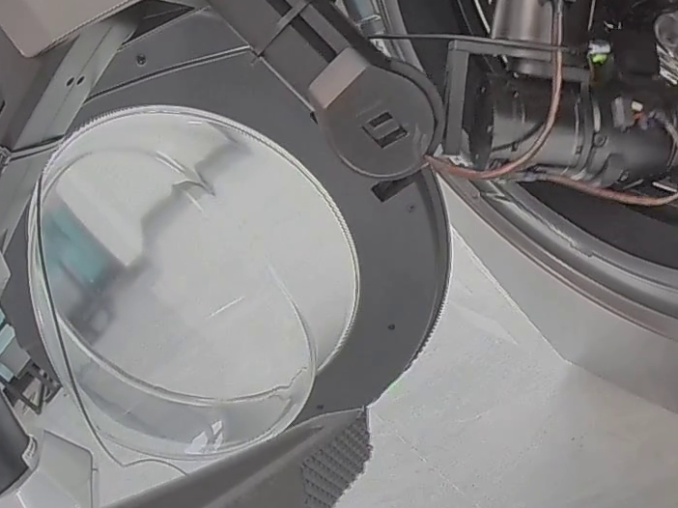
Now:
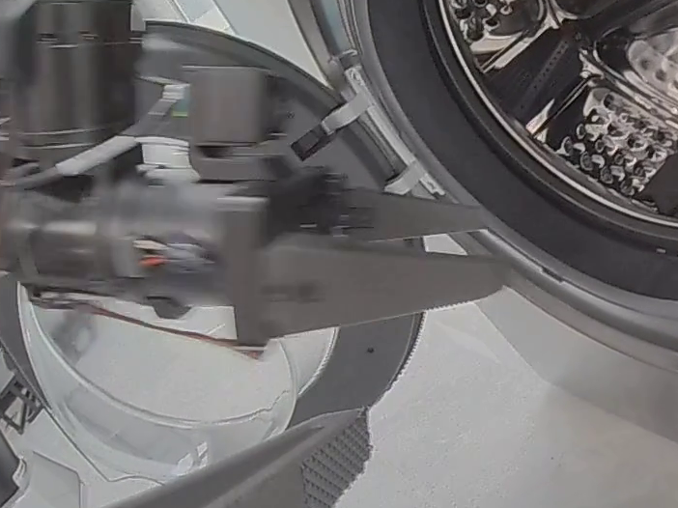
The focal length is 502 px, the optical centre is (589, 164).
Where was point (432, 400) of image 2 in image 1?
[451, 380]
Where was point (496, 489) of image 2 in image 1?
[516, 470]
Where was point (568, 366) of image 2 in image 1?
[589, 346]
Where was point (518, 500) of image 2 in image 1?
[538, 482]
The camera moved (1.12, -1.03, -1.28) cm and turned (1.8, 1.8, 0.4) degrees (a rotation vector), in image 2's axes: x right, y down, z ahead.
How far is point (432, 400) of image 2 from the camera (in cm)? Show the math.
In image 1: (451, 380)
Lens distortion: too large to triangulate
Estimated depth ≈ 75.9 cm
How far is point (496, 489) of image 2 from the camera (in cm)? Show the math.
In image 1: (516, 470)
Lens distortion: too large to triangulate
Estimated depth ≈ 59.0 cm
